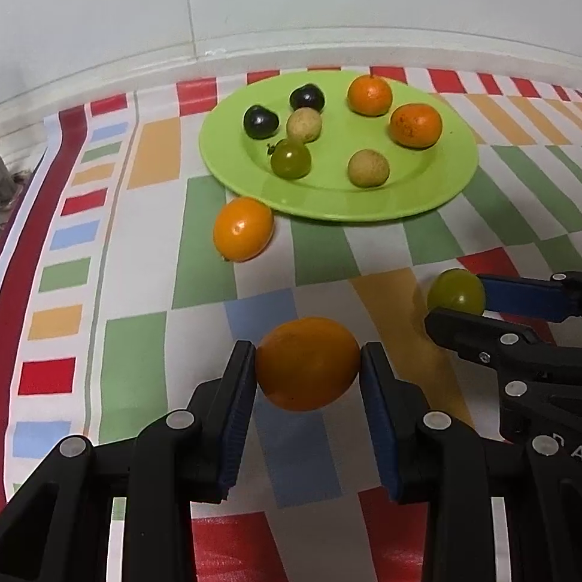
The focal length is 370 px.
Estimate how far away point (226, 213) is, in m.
0.20
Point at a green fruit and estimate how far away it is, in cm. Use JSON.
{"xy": [460, 291], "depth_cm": 15.5}
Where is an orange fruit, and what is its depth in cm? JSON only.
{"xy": [306, 361], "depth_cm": 10.8}
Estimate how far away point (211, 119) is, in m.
0.28
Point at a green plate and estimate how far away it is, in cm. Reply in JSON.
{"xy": [430, 177], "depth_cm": 24.4}
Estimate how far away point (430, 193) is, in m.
0.23
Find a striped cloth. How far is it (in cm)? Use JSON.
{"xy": [110, 305], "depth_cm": 19.0}
